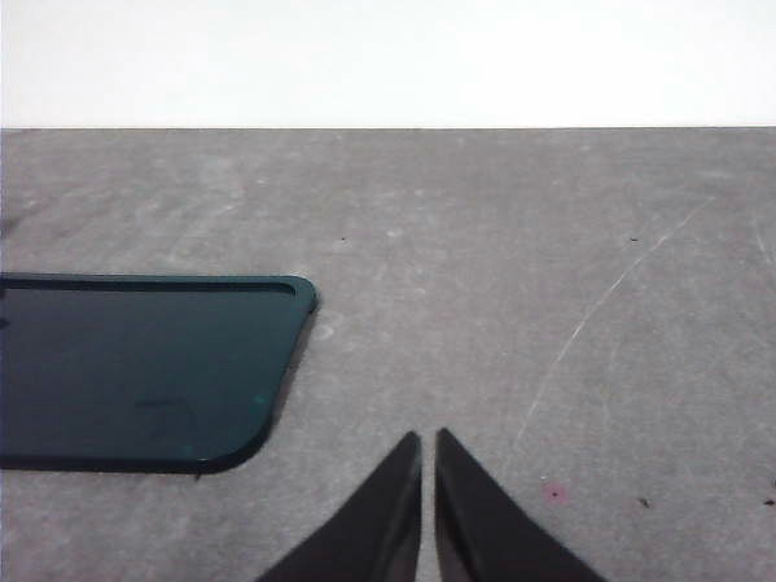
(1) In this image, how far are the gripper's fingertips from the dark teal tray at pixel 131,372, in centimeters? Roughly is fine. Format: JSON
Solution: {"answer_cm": 25}
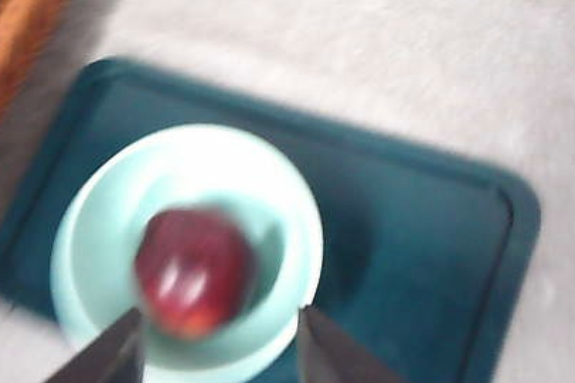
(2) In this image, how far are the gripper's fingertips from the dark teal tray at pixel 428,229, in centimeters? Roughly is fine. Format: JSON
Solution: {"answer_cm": 22}
